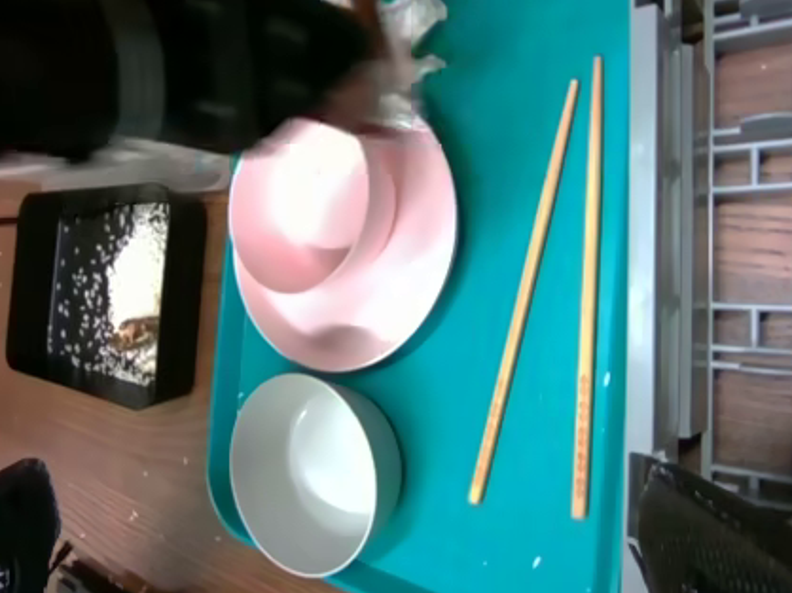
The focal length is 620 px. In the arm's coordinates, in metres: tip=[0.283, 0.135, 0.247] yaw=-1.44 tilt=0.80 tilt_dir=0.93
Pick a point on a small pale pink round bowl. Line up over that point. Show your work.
Small pale pink round bowl: pixel (309, 197)
Going straight down, the gripper lands at: (658, 385)
Offset right in the picture ≈ -0.215 m
Offset up in the picture ≈ 0.117 m
Picture right, in the arm's axes = (cos(yaw), sin(yaw)) = (cos(-1.44), sin(-1.44)) = (0.130, -0.991)
Picture up, in the arm's axes = (-sin(yaw), cos(yaw)) = (0.991, 0.130)
Move = offset right * picture right + offset up * picture up = -0.215 * (0.130, -0.991) + 0.117 * (0.991, 0.130) = (0.088, 0.228) m
New position = tip + move = (0.283, 0.135) + (0.088, 0.228) = (0.371, 0.363) m
Length of the move = sqrt(0.088^2 + 0.228^2) = 0.244 m
Lined up before moving (within 0.02 m)? 0.244 >= 0.02, so no
